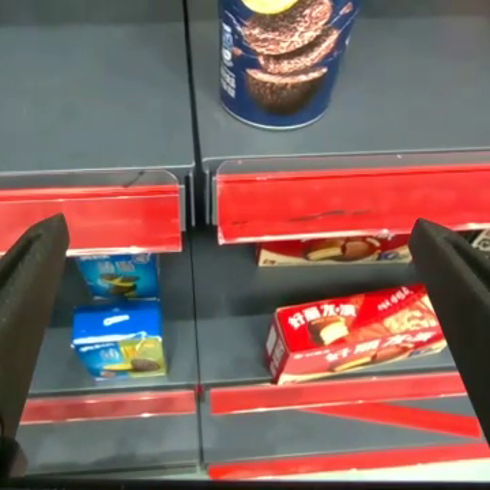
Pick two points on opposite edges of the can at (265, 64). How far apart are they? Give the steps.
Physical size ≈ 5.9 cm
Edge pixels: (221, 64), (339, 64)
Size in the image = 339 − 221 = 118 px
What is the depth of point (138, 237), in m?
0.242
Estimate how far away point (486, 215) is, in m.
0.247
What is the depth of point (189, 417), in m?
0.683
